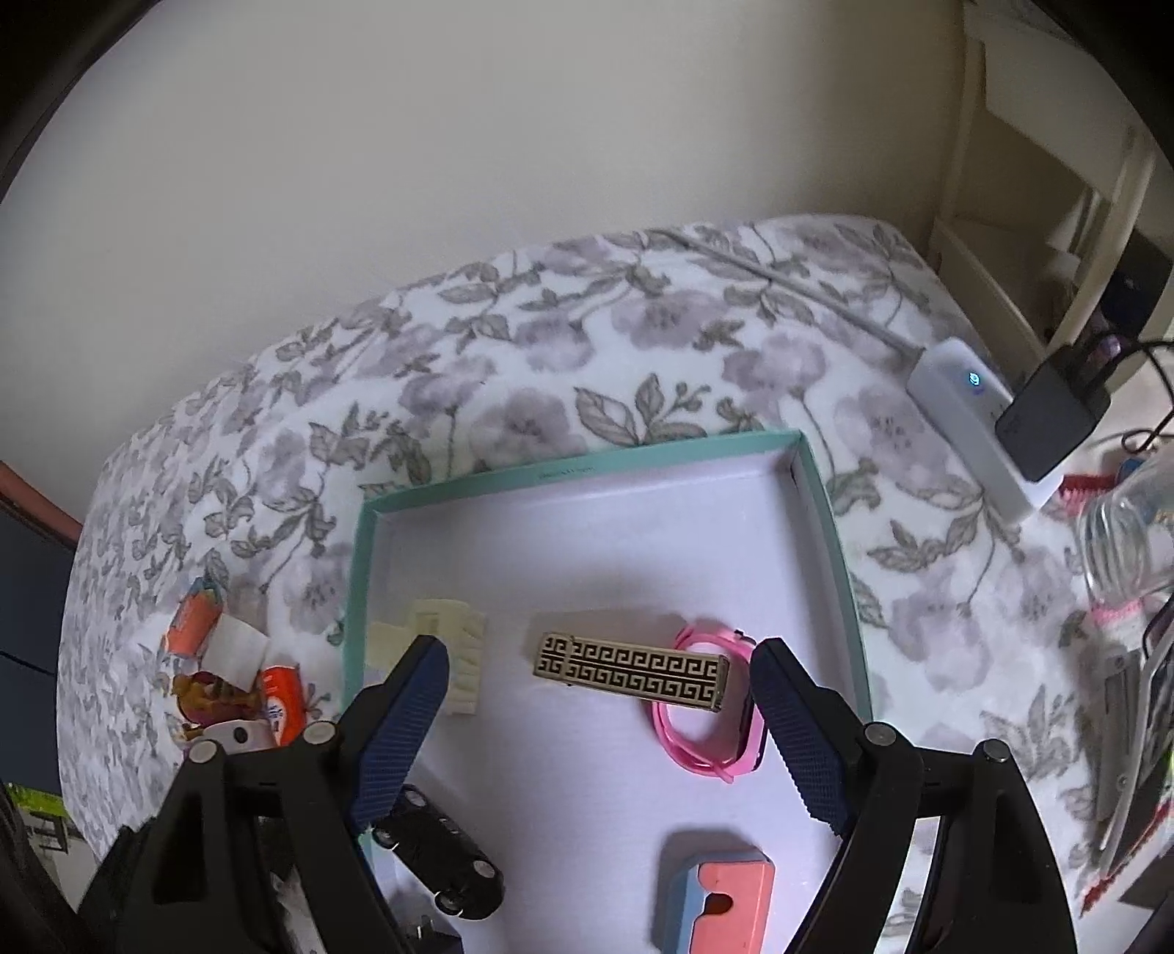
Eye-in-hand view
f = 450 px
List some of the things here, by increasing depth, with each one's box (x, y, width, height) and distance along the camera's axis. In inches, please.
1. black toy car: [372, 784, 132, 136], 5.4 in
2. patterned rectangular block: [533, 633, 196, 79], 6.2 in
3. pink wristwatch: [651, 627, 115, 156], 6.3 in
4. pale yellow plastic piece: [408, 600, 77, 115], 7.4 in

